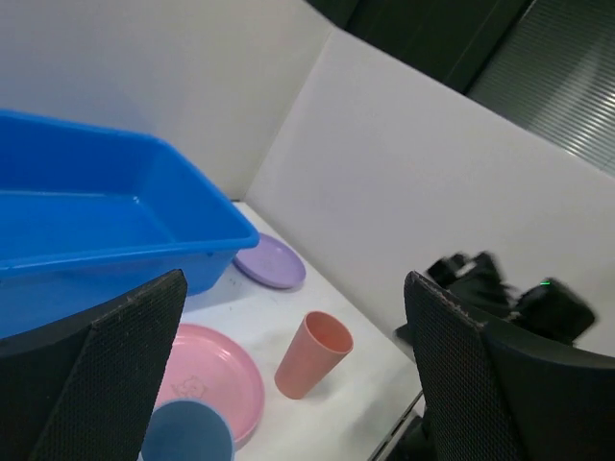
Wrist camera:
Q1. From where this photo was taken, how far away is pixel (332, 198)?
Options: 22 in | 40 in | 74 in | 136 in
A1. 40 in

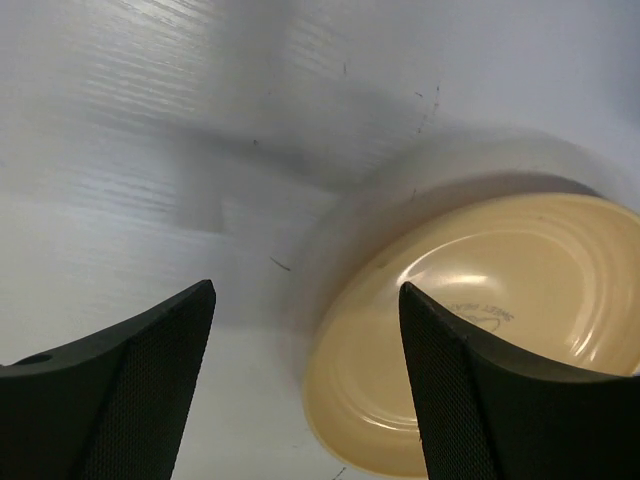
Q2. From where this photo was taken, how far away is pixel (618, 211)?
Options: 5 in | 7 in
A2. 7 in

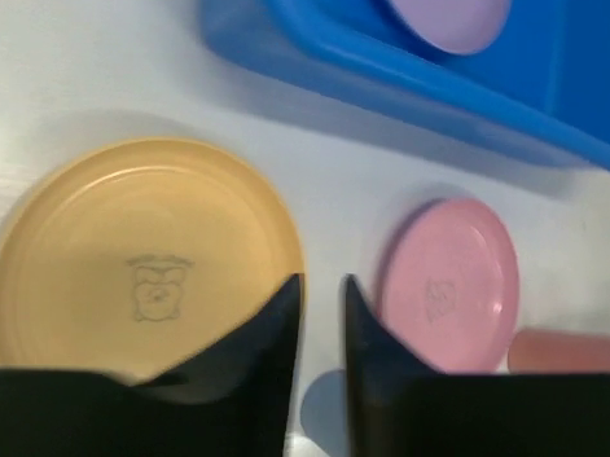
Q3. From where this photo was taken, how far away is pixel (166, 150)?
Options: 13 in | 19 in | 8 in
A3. 13 in

